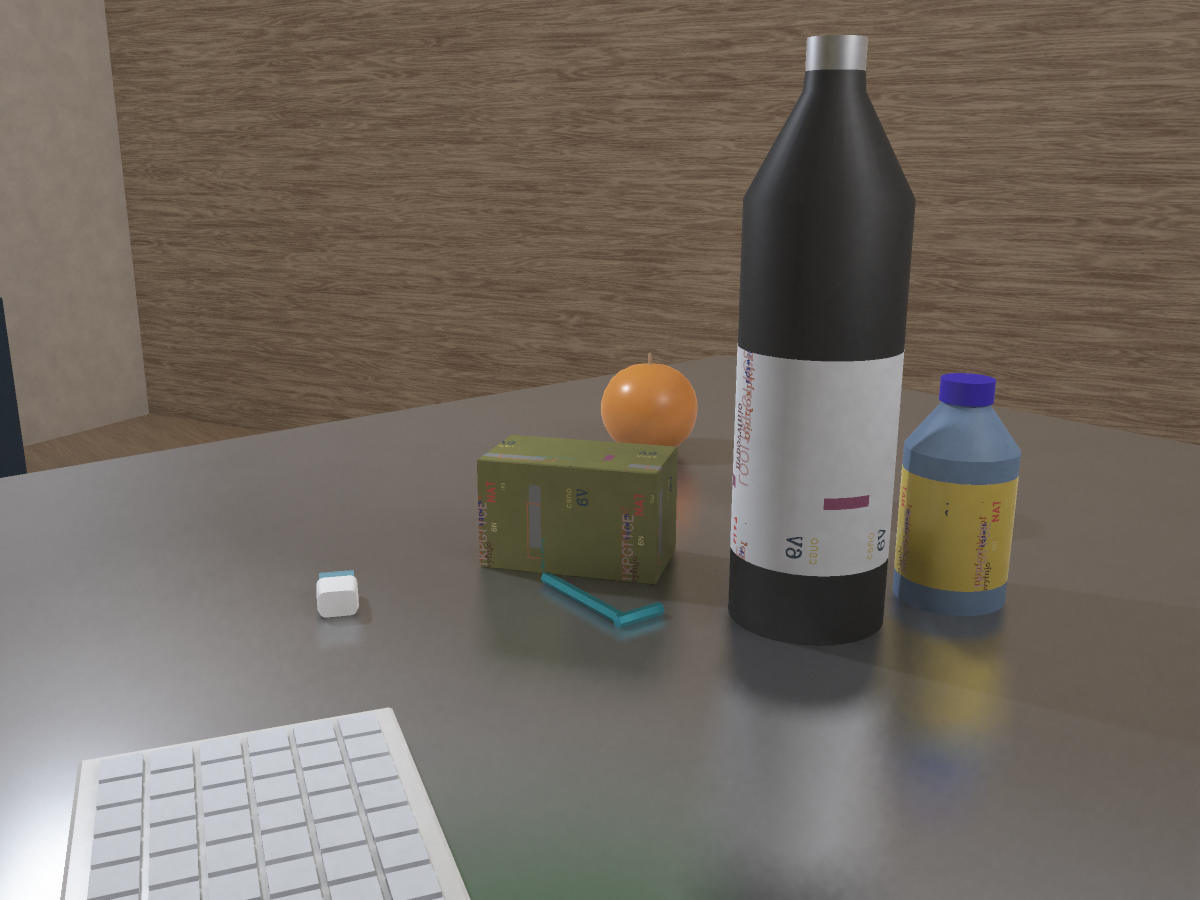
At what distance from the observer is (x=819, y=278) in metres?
0.541

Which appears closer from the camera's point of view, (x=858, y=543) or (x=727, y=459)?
(x=858, y=543)

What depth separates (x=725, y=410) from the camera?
111.7cm

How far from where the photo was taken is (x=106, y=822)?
40.7cm

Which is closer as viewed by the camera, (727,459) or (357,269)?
(727,459)

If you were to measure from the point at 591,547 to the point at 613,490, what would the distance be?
40 millimetres

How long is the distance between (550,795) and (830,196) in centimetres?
30.5

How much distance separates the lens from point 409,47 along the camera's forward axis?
3.545 m

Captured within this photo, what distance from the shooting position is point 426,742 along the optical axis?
495 millimetres

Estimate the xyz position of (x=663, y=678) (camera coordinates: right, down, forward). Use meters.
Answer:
(0.032, 0.115, 0.555)

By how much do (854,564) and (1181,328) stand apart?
8.412 feet

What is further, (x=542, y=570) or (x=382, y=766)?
(x=542, y=570)

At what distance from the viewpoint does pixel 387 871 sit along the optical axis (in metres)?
0.382

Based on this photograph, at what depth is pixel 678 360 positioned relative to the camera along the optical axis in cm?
338.5

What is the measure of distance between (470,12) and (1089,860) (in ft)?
11.204

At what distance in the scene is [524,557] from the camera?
690 mm

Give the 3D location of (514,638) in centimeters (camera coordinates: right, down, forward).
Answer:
(-4.7, 10.3, 59.9)
